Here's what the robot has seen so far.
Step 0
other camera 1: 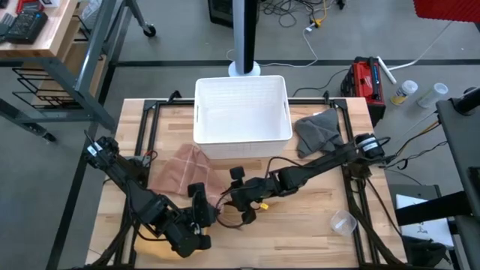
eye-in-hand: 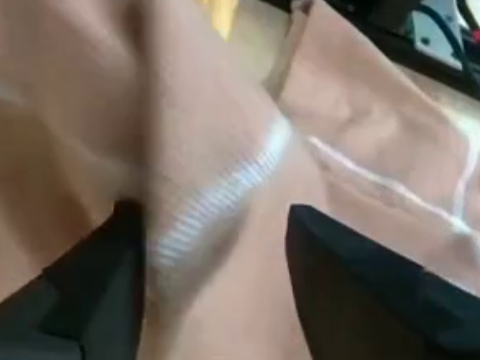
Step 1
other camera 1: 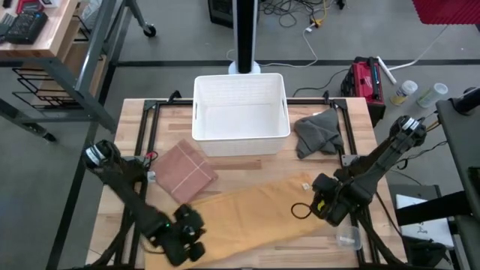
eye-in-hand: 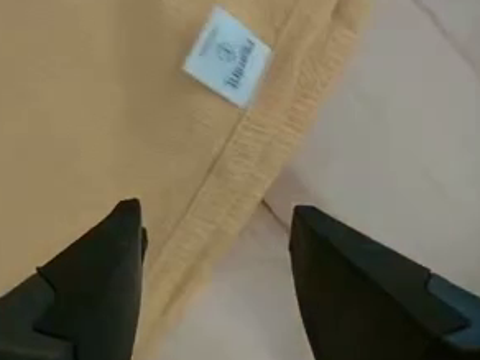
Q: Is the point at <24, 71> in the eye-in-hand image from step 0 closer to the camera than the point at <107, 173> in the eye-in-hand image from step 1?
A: Yep.
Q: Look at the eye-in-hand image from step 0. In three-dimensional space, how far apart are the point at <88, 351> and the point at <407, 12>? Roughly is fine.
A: Approx. 45 cm.
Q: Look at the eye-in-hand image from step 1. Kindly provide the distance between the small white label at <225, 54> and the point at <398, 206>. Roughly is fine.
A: Approx. 9 cm.
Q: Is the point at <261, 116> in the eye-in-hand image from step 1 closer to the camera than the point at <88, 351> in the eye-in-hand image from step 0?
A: Nope.
